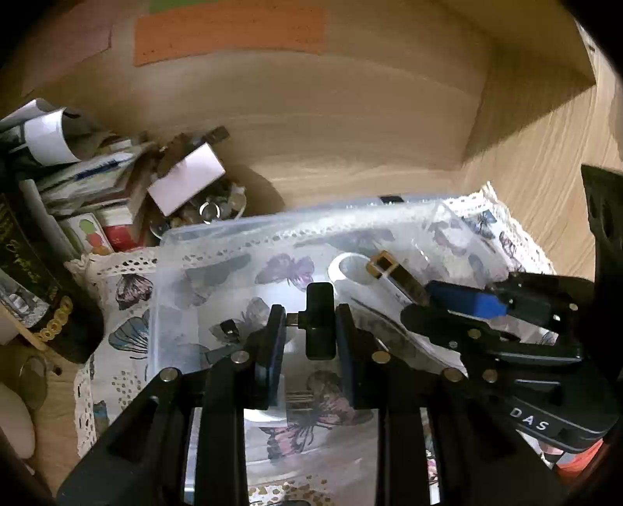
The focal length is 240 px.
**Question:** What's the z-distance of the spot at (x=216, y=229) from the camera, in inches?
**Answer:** 6.2 in

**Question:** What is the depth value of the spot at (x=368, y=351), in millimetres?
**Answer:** 84 mm

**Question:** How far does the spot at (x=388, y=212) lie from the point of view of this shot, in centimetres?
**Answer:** 29.9 cm

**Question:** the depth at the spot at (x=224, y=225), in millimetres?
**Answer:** 158 mm

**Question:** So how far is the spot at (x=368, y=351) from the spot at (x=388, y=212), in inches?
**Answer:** 9.7 in

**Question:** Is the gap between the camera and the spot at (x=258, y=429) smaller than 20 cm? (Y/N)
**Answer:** Y

